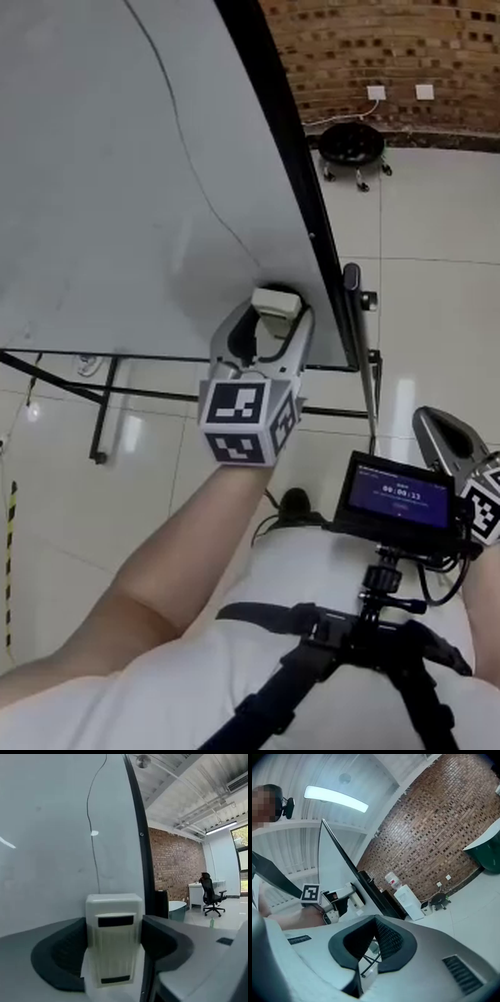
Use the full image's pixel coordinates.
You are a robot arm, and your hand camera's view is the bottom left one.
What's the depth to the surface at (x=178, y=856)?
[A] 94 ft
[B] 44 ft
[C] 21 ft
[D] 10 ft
D
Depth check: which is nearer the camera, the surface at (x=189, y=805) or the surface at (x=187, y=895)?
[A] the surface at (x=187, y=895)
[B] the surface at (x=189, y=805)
B
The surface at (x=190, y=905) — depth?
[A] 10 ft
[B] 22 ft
A
